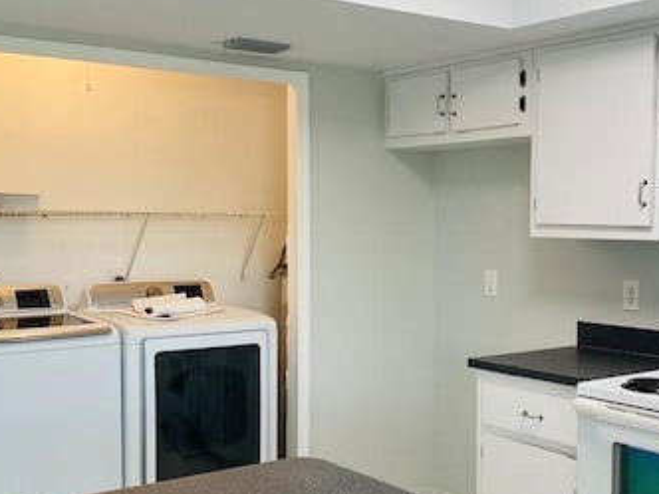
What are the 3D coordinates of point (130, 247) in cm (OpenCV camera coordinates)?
(-92, 0, 438)

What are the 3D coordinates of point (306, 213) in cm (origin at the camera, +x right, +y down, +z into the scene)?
(-9, -14, 384)

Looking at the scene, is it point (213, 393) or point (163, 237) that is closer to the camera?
point (213, 393)

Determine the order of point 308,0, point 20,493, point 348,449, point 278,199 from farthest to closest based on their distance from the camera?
1. point 278,199
2. point 348,449
3. point 20,493
4. point 308,0

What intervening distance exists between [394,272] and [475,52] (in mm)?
1111

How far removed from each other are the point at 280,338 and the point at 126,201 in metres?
1.06

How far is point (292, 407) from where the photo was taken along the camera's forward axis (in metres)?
3.91

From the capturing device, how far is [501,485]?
125 inches

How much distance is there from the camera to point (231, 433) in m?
3.81

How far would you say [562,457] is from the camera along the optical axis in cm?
292

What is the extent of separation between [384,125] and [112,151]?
127 centimetres

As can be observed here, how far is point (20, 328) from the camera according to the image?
347 centimetres

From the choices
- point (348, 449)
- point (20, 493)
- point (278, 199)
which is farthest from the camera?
point (278, 199)

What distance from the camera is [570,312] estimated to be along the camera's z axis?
357cm

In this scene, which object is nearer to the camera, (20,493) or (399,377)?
(20,493)

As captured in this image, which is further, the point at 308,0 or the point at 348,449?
the point at 348,449

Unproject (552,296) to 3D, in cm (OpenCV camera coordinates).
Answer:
(90, 20, 364)

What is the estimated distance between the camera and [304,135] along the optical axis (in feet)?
12.5

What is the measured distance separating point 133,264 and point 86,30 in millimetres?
1395

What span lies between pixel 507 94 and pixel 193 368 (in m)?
1.62

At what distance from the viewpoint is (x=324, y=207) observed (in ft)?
12.8

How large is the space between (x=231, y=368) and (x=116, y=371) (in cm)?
49

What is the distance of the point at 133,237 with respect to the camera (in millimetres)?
4398
